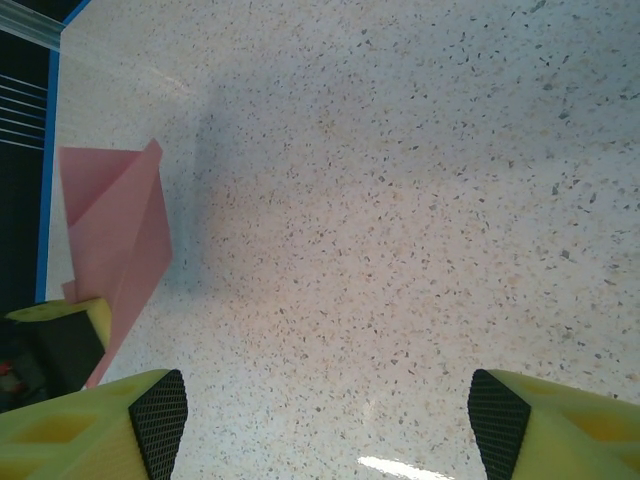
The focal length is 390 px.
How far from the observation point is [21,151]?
66.9 centimetres

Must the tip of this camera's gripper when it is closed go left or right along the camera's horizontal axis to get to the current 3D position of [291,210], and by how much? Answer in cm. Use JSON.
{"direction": "left", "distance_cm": 2.4}

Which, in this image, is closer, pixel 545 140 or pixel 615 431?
pixel 615 431

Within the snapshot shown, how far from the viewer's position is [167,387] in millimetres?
85

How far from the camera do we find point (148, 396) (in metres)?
0.077

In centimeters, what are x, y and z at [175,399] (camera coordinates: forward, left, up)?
(8.9, 3.3, -3.6)

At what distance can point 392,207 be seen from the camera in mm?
244

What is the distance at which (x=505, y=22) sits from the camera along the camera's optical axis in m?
0.209

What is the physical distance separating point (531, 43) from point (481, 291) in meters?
0.131

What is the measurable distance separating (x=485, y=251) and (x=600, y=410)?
146 millimetres

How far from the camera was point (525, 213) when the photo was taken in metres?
0.197

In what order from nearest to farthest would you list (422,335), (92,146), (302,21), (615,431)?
1. (615,431)
2. (422,335)
3. (302,21)
4. (92,146)

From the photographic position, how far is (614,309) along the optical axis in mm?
172

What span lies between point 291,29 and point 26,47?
2.038 ft

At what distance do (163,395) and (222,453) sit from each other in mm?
290

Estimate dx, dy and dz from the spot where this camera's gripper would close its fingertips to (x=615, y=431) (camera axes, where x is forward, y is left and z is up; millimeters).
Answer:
(-26, -50, 2)

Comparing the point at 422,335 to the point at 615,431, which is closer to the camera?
the point at 615,431

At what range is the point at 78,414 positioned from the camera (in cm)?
7.0

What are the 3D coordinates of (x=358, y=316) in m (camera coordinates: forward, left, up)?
(0.255, -0.024, -0.047)

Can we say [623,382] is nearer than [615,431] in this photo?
No

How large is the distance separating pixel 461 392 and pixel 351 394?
73mm

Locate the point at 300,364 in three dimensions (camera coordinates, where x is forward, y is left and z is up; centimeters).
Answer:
(28.2, 1.5, -8.7)

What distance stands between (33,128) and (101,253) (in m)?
0.549

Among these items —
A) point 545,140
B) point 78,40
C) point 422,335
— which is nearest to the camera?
point 545,140

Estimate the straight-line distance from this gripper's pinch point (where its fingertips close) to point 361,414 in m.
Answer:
0.173

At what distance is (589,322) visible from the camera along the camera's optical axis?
6.97 inches

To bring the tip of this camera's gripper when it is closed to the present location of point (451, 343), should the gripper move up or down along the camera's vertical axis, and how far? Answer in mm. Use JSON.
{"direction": "down", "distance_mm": 20}
